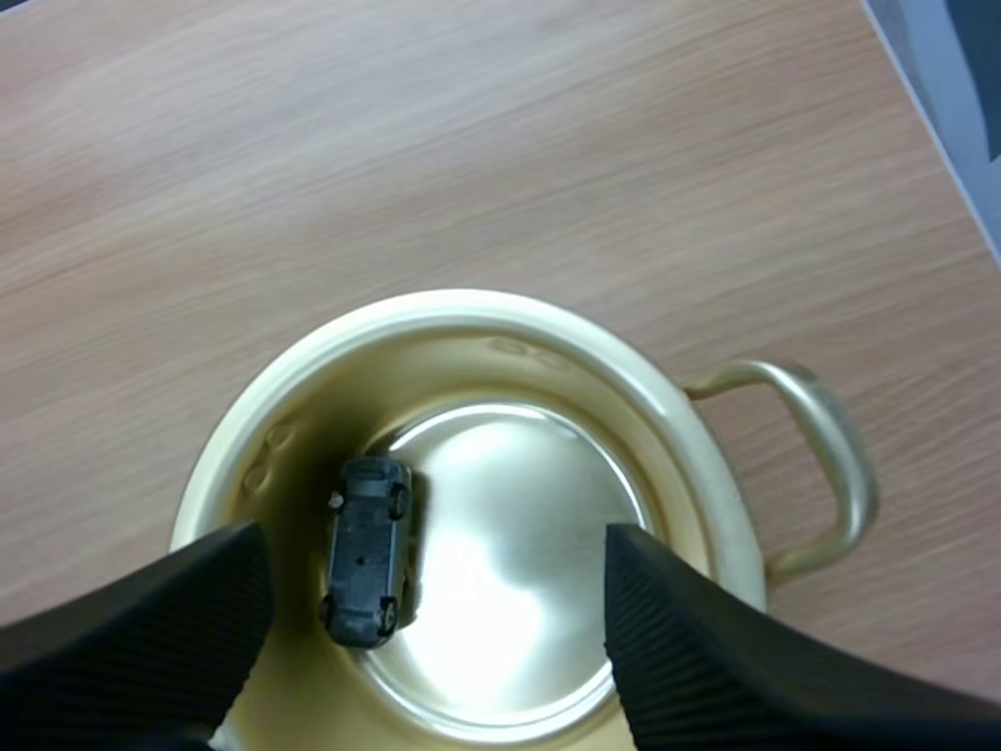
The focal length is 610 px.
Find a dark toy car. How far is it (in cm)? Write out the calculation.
Location: (368, 548)
Edges: (359, 648), (375, 458)
Size in the image = sqrt((375 - 359)^2 + (648 - 458)^2) = 191 px
Real size ≈ 6.6 cm
Distance from the camera = focal length * real size / size in the image = 610 * 6.6 / 191 = 21.1 cm
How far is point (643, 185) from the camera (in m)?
0.24
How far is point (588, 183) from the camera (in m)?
0.25
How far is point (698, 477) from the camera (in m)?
0.16
